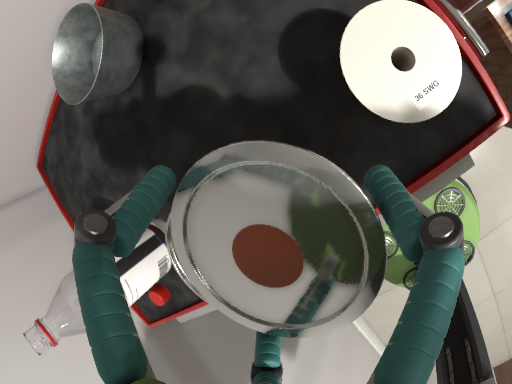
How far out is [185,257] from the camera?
0.128m

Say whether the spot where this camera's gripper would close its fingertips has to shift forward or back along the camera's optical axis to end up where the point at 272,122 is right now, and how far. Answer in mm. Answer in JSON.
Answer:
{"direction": "forward", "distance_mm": 128}

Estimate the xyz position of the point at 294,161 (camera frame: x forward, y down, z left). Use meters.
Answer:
(0.090, -0.010, -0.013)

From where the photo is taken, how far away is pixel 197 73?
26.7 cm

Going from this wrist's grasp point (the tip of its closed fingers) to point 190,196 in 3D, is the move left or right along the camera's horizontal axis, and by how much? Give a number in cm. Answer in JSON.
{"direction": "left", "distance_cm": 3.5}

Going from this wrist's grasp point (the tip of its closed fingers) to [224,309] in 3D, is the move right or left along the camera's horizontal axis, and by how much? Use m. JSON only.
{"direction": "left", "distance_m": 0.023}

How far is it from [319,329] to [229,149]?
9.1 centimetres

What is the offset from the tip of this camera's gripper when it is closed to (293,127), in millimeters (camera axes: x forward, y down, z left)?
(122, -80, -30)

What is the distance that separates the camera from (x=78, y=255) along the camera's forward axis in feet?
0.206

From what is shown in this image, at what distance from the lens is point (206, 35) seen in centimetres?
24.8

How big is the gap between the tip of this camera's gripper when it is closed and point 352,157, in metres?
0.148

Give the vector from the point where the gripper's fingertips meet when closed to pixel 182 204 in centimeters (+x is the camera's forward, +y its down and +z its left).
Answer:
(-1.3, -1.2, 4.0)

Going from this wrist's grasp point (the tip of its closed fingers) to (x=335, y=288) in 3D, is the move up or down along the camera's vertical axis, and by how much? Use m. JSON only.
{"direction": "down", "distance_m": 0.023}

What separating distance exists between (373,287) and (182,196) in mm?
89

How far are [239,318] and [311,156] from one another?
93 millimetres

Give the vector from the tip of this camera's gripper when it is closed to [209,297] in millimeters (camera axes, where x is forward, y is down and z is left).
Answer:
(3, 38, 31)

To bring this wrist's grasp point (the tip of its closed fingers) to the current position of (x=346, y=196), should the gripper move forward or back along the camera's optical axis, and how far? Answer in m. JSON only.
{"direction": "back", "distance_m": 0.042}

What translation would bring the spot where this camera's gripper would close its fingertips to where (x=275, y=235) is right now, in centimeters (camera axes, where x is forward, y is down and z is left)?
(-2.4, 0.0, -0.1)

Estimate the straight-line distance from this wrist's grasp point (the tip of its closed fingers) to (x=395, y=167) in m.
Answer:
0.164

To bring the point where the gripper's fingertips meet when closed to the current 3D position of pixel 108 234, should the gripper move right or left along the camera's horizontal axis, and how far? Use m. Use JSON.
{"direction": "left", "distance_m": 0.051}
